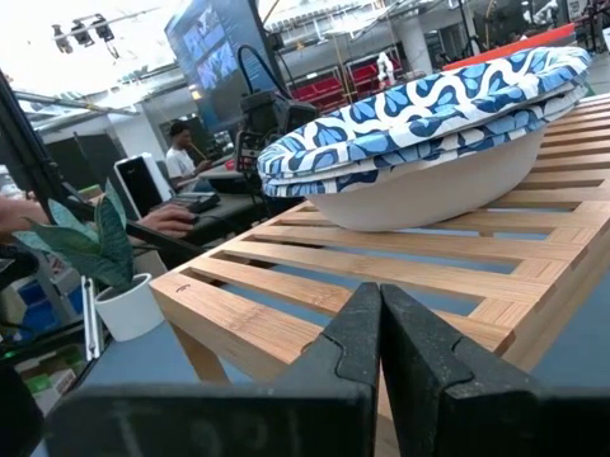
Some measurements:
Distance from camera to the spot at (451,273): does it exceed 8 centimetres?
yes
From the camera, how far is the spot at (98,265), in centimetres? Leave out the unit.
73.7
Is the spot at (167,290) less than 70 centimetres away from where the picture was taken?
yes
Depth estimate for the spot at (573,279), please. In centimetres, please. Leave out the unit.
16.7
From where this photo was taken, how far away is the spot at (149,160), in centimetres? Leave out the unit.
215.4
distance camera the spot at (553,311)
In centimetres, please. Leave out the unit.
15.7
